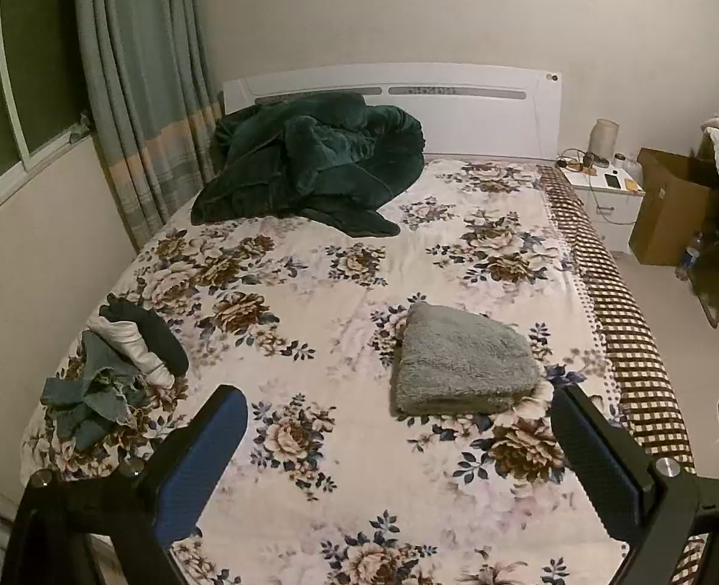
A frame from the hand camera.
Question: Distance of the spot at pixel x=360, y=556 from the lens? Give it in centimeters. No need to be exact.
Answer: Maybe 55 centimeters.

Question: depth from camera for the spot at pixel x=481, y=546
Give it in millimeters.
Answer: I'd estimate 524 millimeters.

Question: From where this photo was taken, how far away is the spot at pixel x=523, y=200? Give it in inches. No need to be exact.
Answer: The spot at pixel x=523, y=200 sits about 51 inches away.

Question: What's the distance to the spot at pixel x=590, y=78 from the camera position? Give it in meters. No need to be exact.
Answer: I'd say 1.34 meters.

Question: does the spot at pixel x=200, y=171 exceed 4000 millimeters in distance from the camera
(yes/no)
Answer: no

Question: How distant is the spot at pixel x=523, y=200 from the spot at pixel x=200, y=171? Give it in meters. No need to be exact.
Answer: Close to 1.60 meters.

